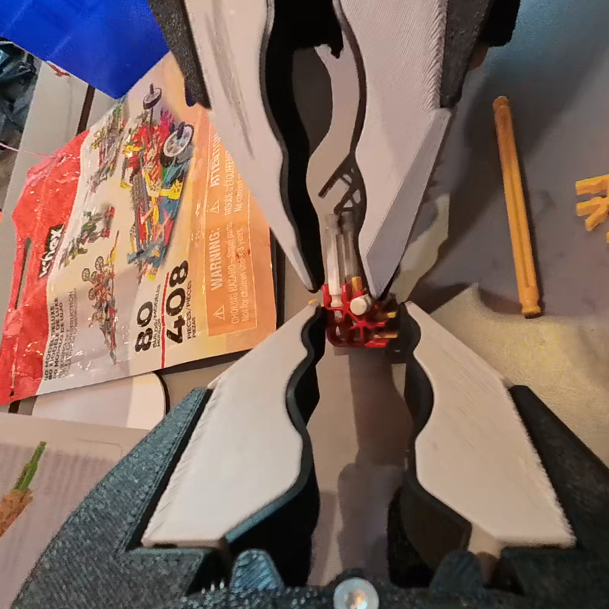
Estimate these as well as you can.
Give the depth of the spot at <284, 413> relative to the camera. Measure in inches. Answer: I'd say 3.4 in.
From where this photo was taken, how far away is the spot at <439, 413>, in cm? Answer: Depth: 8.0 cm.
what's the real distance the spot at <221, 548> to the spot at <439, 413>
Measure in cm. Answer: 4.9 cm
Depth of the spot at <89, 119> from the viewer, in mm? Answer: It's 437 mm away.
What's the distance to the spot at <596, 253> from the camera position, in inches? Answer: Approximately 4.6 in.
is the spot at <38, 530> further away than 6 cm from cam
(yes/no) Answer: Yes
